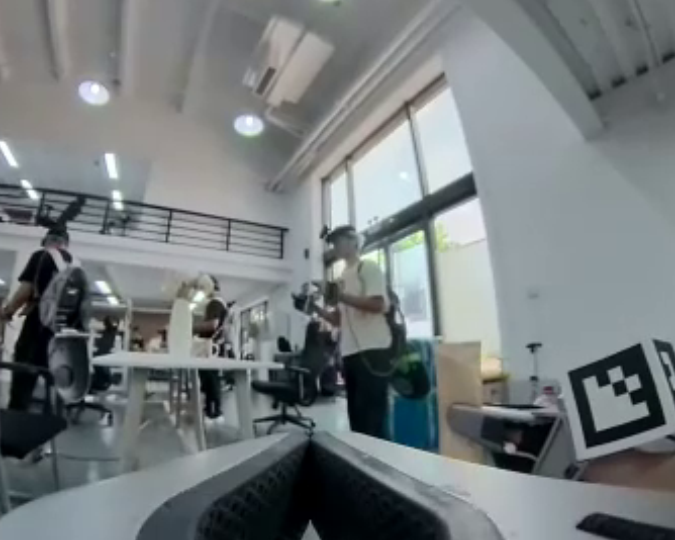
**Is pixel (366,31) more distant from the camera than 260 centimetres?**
yes

